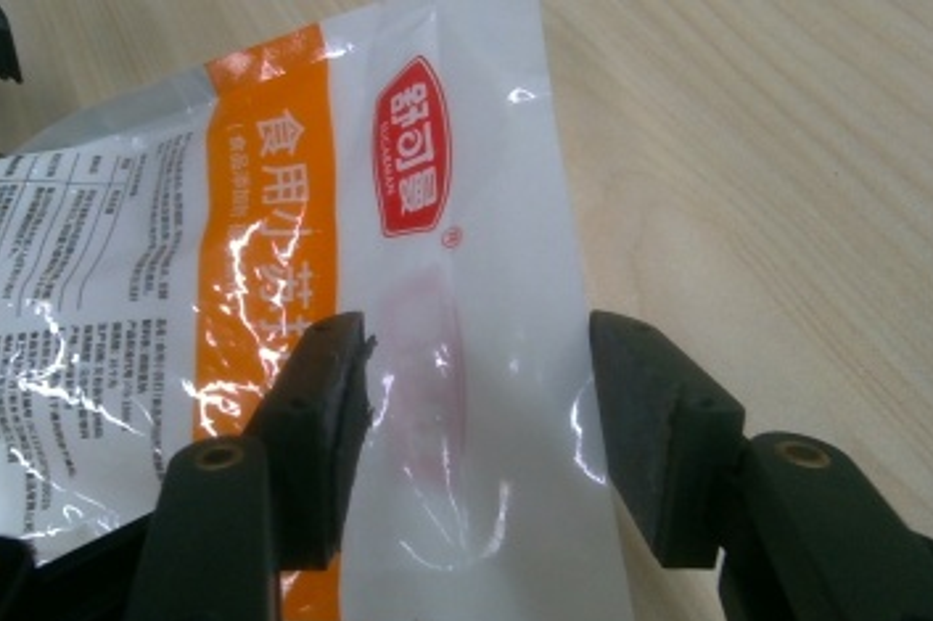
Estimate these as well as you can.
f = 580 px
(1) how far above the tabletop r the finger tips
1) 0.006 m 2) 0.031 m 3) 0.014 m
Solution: 2
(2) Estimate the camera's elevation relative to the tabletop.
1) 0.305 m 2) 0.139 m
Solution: 2
